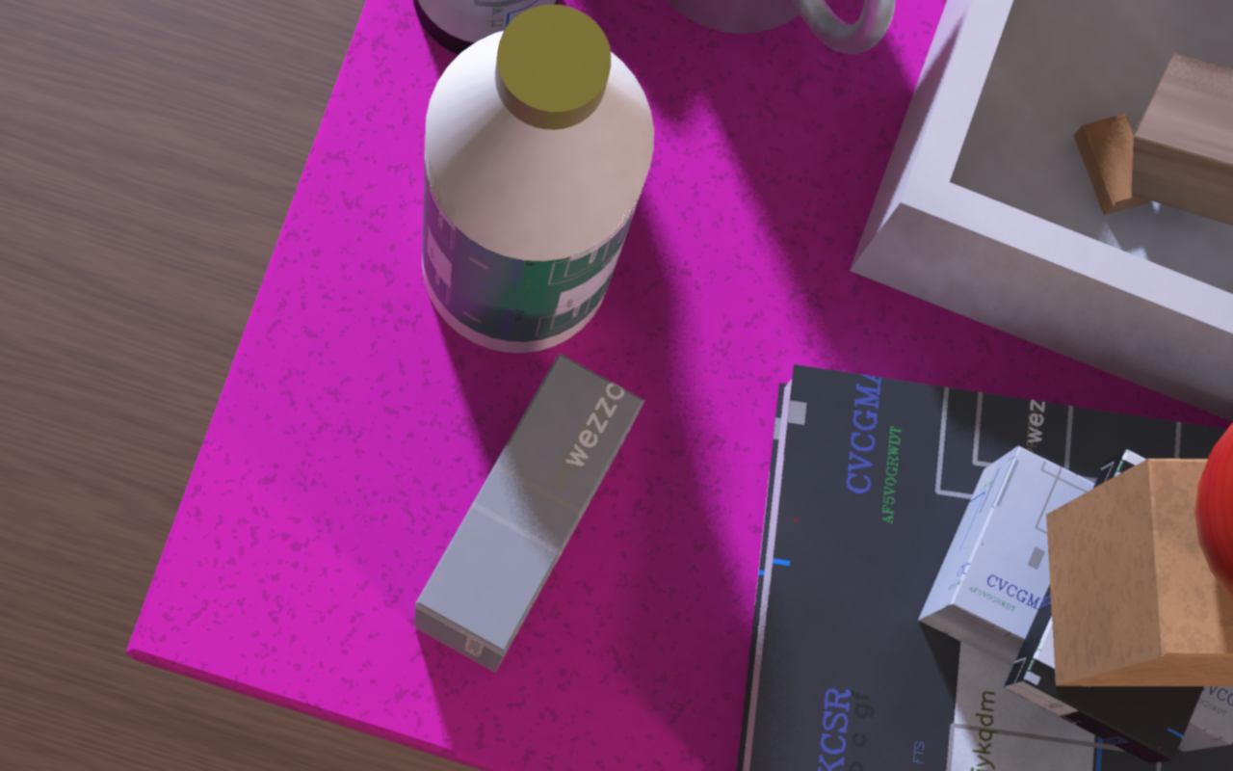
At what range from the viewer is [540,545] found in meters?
0.606

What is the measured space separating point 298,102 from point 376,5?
0.686 metres

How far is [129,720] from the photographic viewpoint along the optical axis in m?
1.271

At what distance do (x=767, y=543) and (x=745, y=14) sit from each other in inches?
7.38

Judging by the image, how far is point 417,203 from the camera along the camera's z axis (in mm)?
694

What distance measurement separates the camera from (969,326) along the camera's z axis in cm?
70.5

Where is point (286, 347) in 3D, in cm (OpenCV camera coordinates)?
(-11.2, -1.3, 67.8)

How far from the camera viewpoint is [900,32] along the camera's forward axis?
72.9 cm

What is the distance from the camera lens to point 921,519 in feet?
2.159

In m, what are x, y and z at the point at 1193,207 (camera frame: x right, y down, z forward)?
(0.201, -0.062, 0.694)

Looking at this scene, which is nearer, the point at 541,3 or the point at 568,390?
the point at 568,390

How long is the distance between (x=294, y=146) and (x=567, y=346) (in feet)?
2.394

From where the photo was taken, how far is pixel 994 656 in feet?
2.125

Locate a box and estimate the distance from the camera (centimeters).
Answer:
(526,513), 60.8 centimeters

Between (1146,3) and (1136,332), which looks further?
(1146,3)

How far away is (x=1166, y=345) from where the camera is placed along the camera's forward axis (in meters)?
0.663

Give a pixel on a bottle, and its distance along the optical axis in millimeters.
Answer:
[531,179], 547 millimeters

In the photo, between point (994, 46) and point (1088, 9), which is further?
point (1088, 9)

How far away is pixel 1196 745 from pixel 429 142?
308mm
